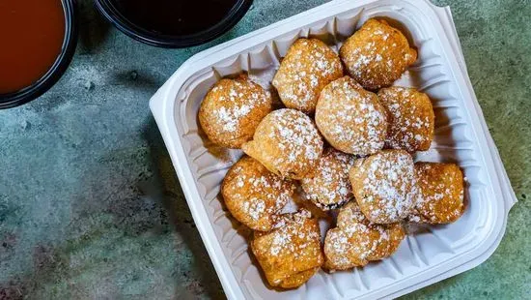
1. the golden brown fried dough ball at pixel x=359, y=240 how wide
Around 1.6 in
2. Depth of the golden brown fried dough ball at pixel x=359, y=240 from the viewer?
Around 23.5 in
